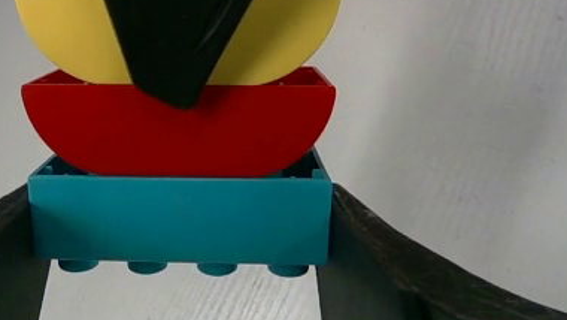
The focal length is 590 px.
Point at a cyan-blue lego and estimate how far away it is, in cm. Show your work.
Pixel: (143, 222)
Edges: (34, 220), (330, 213)
Size in pixels = √((330 - 34)² + (220 - 213)²) = 296 px
Actual size ≈ 6.3 cm
Depth = focal length × actual size / size in pixels = 590 × 6.3 / 296 = 12.6 cm
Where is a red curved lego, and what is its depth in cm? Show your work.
Pixel: (108, 129)
Edges: (34, 126), (326, 121)
Size in pixels = √((326 - 34)² + (126 - 121)²) = 292 px
Actual size ≈ 5.9 cm
Depth = focal length × actual size / size in pixels = 590 × 5.9 / 292 = 11.9 cm
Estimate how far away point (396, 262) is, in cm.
9.3
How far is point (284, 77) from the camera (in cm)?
12.1
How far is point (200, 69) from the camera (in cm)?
10.5
